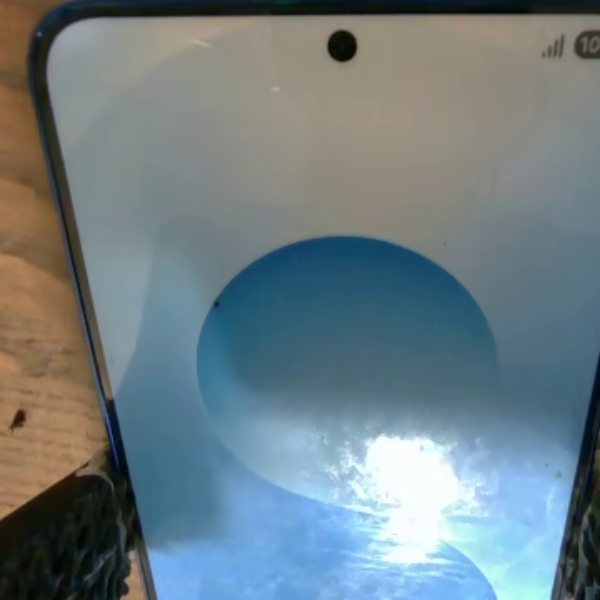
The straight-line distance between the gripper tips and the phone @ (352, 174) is 5.6 cm.
